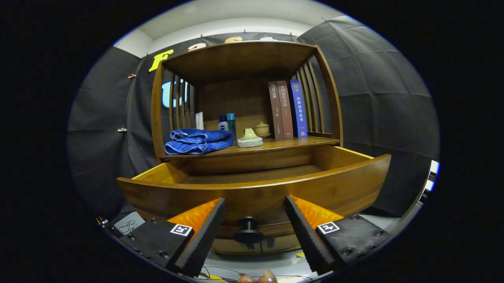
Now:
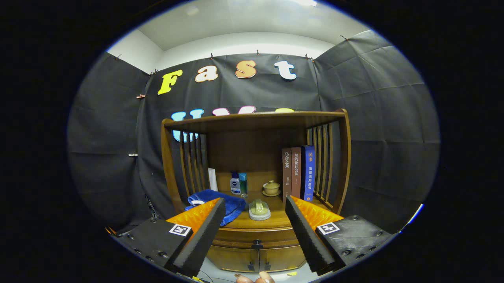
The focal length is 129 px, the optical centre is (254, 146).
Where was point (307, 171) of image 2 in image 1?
[296, 102]
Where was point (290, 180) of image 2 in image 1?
[280, 111]
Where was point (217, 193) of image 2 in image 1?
[203, 131]
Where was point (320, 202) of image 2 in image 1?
[317, 135]
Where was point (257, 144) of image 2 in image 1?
[244, 90]
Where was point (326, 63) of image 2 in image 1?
[309, 39]
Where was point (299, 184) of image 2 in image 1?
[289, 115]
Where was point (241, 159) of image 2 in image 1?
[229, 106]
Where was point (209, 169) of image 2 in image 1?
[197, 114]
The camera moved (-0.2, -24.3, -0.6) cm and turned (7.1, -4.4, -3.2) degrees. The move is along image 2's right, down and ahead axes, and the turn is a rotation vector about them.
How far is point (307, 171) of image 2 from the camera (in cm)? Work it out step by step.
Same point in image 1: (296, 102)
Lens distortion: too large to triangulate
Depth ≈ 46.2 cm
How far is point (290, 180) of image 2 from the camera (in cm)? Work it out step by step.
Same point in image 1: (280, 111)
Lens distortion: too large to triangulate
Depth ≈ 48.4 cm
